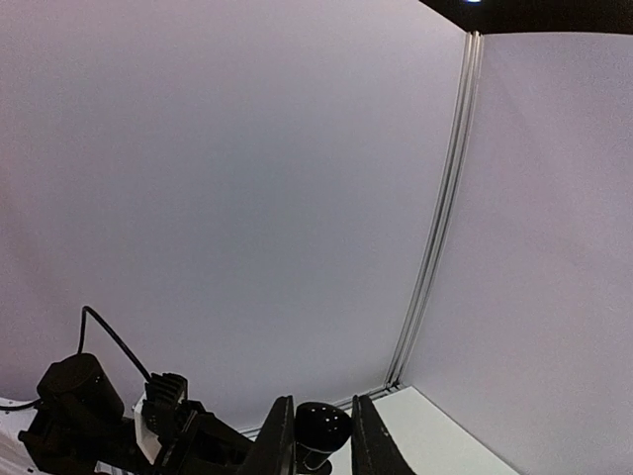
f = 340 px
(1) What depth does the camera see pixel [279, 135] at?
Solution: 52.9 centimetres
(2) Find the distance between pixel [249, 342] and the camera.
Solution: 62.9 centimetres
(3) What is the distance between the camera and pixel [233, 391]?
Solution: 64.6 centimetres
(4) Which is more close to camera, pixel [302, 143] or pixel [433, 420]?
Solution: Pixel [302, 143]
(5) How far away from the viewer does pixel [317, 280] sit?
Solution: 66.1 centimetres
